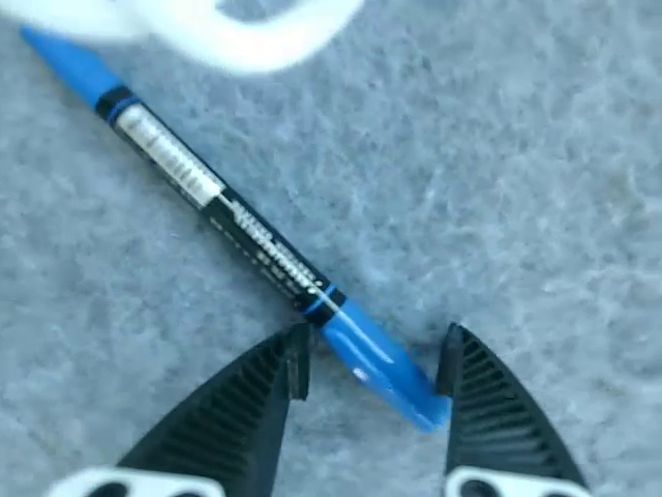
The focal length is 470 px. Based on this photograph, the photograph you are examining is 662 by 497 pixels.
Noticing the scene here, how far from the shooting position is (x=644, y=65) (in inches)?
4.65

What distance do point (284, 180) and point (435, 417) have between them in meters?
0.071

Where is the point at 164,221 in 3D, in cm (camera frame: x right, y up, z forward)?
(-4.6, 0.7, 12.1)

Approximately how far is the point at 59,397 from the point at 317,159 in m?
0.093

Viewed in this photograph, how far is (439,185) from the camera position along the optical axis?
4.75 inches

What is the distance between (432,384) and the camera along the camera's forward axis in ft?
0.393

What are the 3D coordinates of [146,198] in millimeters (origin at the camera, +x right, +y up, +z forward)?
(-51, 13, 120)

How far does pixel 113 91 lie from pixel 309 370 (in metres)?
0.083

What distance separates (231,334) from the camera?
0.124m

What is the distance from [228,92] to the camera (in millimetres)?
118

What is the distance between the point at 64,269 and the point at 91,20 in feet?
0.207

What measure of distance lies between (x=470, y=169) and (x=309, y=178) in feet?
0.136

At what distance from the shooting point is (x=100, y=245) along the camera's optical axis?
0.397 feet

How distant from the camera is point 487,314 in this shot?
0.407 ft

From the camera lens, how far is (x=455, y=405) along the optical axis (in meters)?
0.094

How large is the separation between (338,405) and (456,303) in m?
0.042

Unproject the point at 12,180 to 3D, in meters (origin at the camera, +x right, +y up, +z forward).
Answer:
(-0.085, 0.017, 0.119)

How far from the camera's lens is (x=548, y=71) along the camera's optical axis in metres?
0.118
